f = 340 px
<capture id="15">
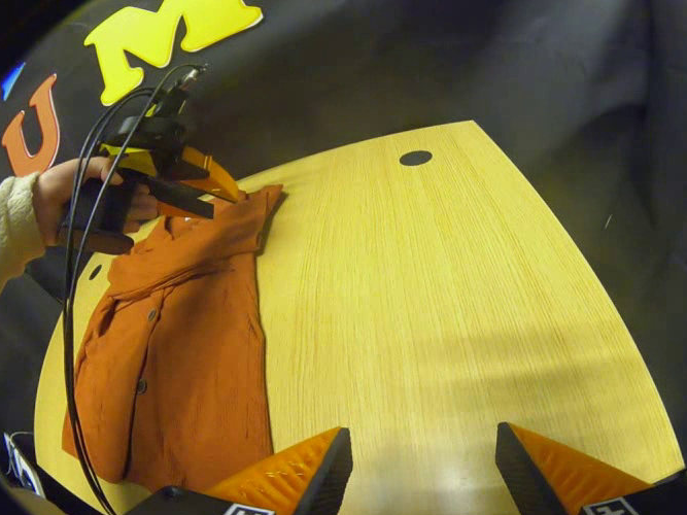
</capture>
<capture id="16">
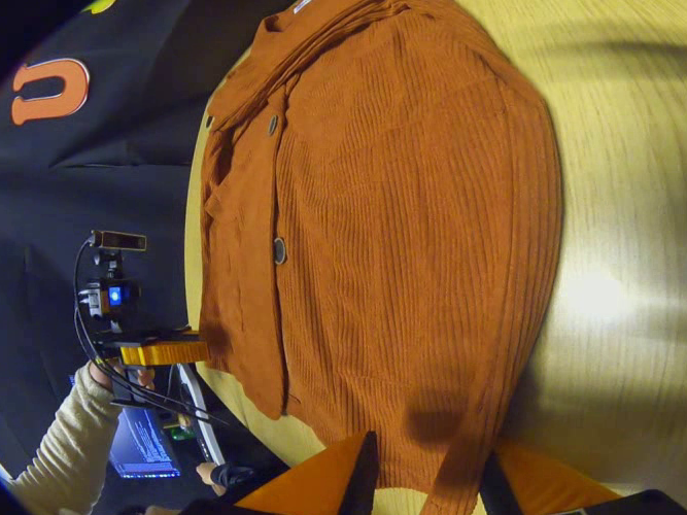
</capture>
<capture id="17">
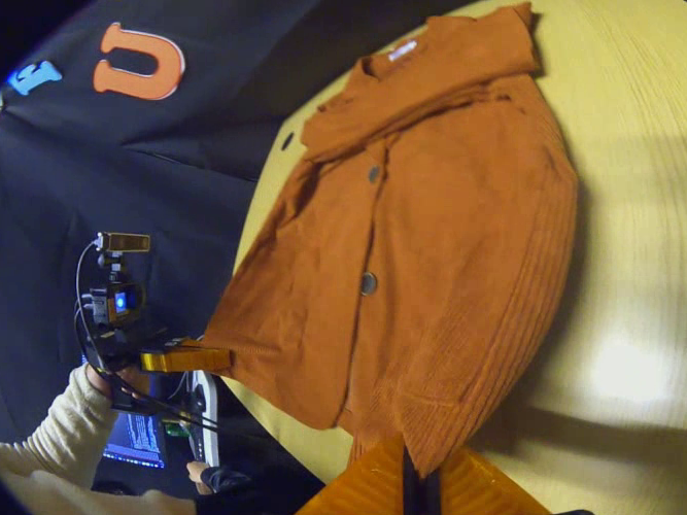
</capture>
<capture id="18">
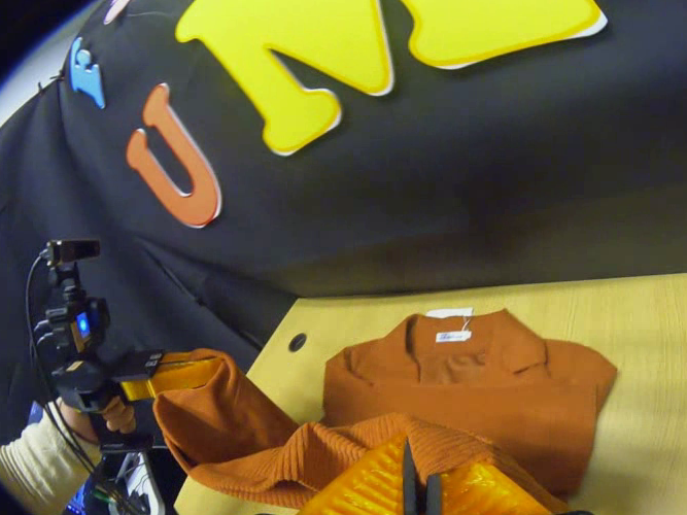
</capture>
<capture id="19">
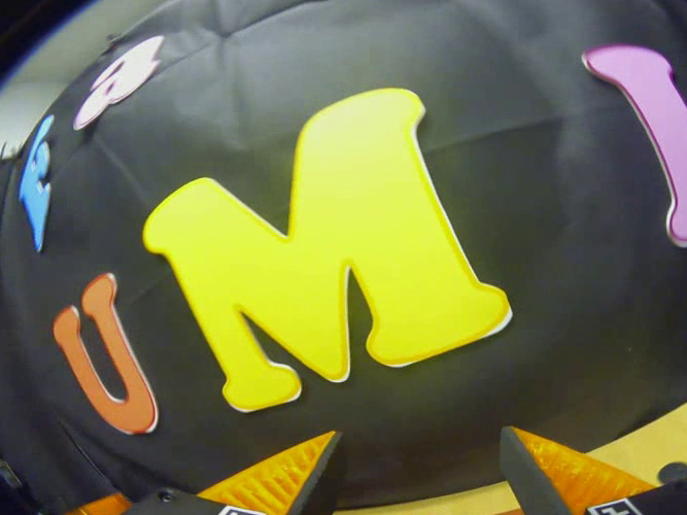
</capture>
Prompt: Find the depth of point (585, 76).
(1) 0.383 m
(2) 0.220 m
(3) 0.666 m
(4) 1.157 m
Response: (2)

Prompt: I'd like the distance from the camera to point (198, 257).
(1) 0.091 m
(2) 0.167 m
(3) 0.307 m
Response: (3)

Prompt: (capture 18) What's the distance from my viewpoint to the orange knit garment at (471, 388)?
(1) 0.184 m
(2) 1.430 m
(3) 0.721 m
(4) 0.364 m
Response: (4)

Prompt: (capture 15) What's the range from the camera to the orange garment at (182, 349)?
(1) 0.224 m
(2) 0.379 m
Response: (2)

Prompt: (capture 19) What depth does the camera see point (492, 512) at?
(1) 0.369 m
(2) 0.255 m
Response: (2)

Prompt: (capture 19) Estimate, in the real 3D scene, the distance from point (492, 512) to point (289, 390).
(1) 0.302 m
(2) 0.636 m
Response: (1)

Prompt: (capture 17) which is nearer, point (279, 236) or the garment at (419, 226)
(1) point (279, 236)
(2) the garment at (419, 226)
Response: (2)

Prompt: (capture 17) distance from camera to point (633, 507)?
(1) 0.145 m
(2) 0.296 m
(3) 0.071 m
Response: (3)

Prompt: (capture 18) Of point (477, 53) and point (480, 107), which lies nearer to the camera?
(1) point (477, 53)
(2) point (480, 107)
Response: (1)

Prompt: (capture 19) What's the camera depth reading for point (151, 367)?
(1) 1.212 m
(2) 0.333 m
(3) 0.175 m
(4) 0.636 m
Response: (2)

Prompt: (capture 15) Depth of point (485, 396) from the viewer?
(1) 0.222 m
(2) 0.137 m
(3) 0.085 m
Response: (1)

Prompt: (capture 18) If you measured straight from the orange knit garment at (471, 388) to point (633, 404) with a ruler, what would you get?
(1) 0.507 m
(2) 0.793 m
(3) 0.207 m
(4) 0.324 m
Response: (3)

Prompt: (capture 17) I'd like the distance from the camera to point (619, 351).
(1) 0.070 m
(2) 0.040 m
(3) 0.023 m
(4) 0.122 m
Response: (4)

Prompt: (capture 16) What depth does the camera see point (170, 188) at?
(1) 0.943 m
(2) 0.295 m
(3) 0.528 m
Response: (1)

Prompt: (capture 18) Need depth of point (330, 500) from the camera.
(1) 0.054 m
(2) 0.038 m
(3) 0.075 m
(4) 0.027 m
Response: (3)

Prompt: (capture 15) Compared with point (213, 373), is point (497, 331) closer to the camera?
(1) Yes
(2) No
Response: (1)

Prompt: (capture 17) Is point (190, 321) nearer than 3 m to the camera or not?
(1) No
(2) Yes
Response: (2)

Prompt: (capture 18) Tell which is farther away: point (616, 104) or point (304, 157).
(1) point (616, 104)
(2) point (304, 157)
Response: (2)

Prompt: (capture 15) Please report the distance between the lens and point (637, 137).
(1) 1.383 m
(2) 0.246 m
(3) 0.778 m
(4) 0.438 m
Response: (4)

